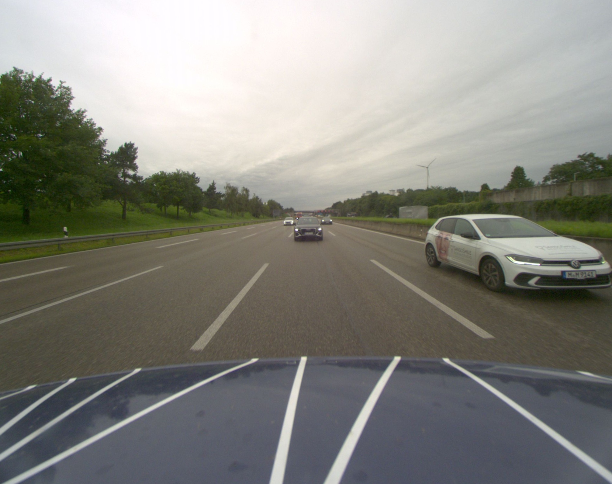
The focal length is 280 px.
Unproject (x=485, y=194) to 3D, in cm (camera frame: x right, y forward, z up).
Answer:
(3606, 5513, 961)

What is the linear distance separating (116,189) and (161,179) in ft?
53.8

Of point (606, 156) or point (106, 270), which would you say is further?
point (606, 156)

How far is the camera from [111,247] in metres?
17.4

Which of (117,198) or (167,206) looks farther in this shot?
(167,206)

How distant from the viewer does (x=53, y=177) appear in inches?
929

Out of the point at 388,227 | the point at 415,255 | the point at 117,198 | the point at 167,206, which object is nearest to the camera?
the point at 415,255

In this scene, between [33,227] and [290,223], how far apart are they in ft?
106

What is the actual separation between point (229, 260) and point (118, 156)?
1342 inches

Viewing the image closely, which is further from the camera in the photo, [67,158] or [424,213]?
[424,213]

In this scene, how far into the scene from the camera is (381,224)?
24.7m

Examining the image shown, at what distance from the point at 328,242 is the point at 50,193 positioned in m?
22.6

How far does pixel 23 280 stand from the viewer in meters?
8.32

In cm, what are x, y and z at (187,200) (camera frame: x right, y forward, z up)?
(-2232, 5142, 787)

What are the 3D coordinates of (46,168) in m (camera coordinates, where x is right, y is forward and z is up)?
(-21.06, 21.86, 5.96)

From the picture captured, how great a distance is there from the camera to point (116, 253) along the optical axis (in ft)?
47.4

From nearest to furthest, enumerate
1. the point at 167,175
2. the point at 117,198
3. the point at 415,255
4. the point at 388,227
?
the point at 415,255 → the point at 388,227 → the point at 117,198 → the point at 167,175

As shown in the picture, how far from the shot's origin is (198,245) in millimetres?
17388

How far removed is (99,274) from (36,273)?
8.41 feet

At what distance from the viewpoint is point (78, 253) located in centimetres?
1485

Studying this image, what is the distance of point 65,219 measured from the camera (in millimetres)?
29244

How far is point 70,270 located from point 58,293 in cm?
381

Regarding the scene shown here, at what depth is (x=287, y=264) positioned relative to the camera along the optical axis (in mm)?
9908
